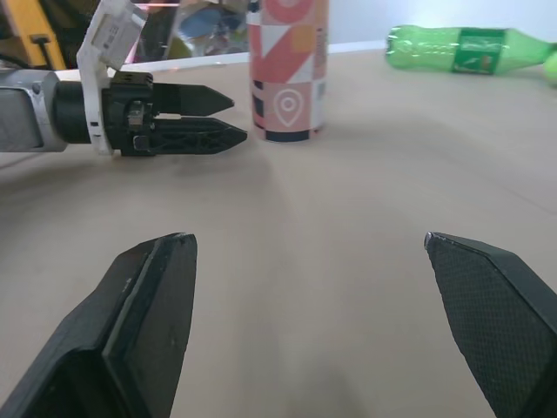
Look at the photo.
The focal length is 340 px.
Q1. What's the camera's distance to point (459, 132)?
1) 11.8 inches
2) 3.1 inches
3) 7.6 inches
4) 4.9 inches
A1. 1

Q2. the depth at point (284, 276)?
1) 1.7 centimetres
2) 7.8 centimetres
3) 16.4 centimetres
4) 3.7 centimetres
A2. 3

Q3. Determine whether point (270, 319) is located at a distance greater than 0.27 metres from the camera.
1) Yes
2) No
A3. 2

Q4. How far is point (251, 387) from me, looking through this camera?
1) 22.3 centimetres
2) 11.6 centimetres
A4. 2

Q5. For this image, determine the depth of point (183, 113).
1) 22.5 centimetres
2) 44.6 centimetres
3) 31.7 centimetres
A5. 3

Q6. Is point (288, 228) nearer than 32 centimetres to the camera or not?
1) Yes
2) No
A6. 1

